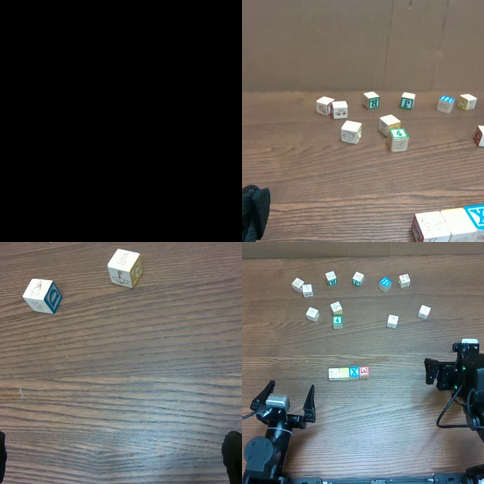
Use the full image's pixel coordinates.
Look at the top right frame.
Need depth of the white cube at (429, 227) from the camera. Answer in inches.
9.1 in
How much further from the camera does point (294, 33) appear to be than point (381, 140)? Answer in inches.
5.3 in
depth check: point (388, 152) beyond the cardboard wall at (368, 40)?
no
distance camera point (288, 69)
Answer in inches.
23.4 in
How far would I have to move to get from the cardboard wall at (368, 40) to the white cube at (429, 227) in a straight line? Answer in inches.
18.6 in
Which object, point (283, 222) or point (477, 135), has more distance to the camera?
point (477, 135)
